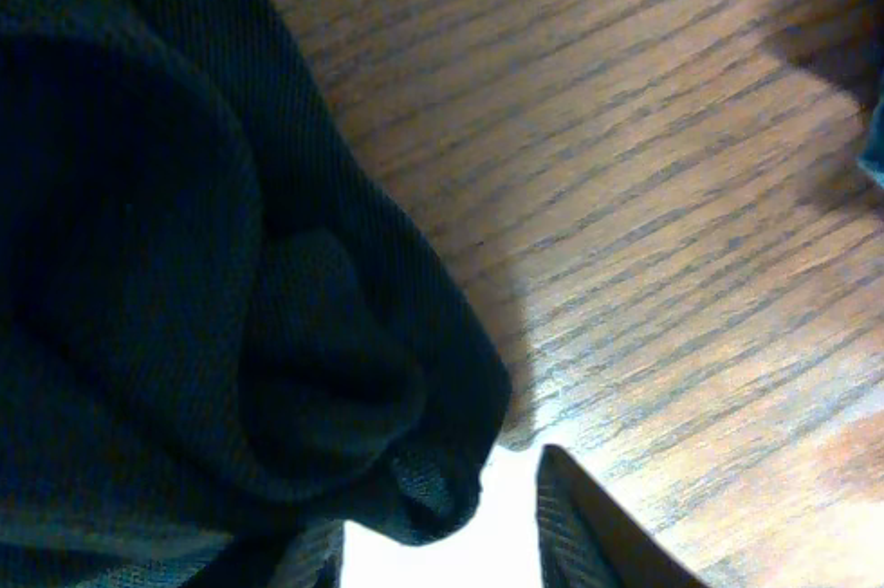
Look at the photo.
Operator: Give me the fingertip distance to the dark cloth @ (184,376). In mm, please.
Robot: 46
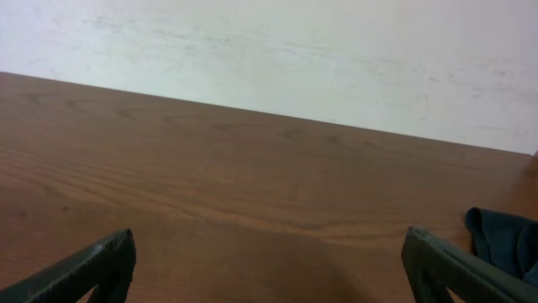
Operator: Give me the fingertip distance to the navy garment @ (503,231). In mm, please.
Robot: 385
